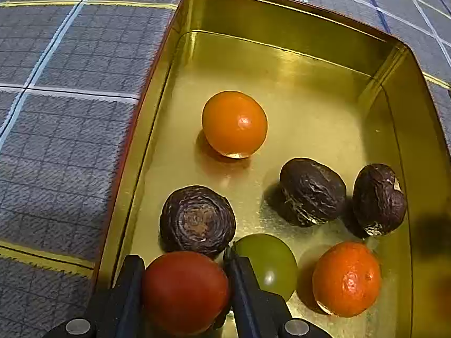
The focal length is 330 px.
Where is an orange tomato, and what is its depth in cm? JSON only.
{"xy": [234, 124], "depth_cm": 16.4}
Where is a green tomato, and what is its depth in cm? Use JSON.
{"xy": [271, 264], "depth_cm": 12.9}
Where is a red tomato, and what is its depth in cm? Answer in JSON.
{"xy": [186, 292], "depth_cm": 9.7}
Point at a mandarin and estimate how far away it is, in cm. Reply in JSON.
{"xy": [346, 279], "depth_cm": 13.1}
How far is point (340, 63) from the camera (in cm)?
23.0
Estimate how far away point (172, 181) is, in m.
0.177
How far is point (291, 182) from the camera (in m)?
0.154
